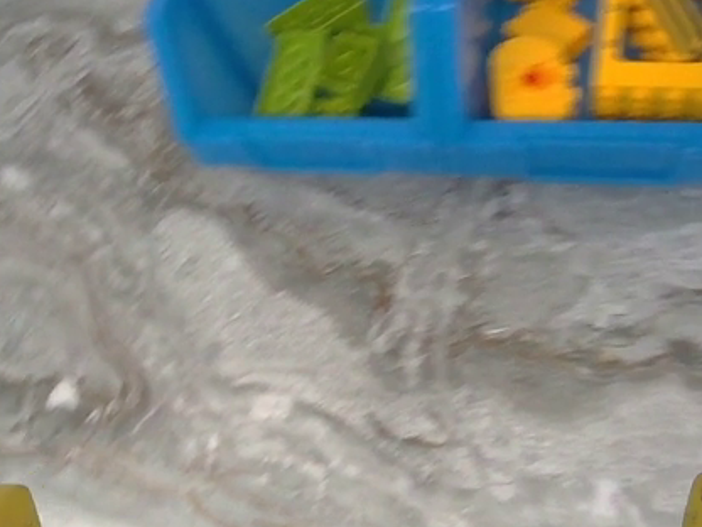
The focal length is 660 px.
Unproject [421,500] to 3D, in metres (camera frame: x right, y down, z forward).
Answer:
(0.034, 0.114, 0.317)

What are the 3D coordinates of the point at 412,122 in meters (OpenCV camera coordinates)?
(0.031, -0.072, 0.336)

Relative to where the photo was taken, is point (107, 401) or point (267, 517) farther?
point (107, 401)

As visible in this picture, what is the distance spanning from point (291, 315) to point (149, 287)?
0.320 feet

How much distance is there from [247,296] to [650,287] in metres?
0.219

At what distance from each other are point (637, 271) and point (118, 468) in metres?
0.296

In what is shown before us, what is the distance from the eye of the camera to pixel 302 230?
39.5 centimetres

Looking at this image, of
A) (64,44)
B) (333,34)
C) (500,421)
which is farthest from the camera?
(64,44)

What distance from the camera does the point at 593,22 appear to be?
0.391 metres

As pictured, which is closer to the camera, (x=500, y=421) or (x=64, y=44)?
(x=500, y=421)

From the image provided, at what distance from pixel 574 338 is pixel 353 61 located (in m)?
0.199

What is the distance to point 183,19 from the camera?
35.2 centimetres

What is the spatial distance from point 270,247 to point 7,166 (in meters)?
0.232

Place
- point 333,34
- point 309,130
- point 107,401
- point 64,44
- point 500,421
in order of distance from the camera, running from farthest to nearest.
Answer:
point 64,44 → point 333,34 → point 107,401 → point 309,130 → point 500,421

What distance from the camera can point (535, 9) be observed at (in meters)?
0.390

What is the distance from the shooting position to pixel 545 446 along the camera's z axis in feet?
1.022

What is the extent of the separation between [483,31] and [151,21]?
17.4 cm

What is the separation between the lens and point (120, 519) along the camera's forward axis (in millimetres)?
352

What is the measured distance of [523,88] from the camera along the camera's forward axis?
0.351 m

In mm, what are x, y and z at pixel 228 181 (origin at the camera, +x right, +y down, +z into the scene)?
(-79, -53, 425)

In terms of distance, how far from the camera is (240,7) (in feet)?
1.329

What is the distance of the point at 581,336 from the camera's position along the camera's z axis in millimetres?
328
